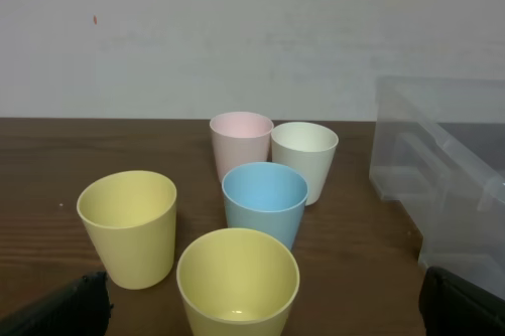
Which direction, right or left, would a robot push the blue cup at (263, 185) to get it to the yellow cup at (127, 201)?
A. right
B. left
B.
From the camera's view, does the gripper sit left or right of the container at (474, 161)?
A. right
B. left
B.
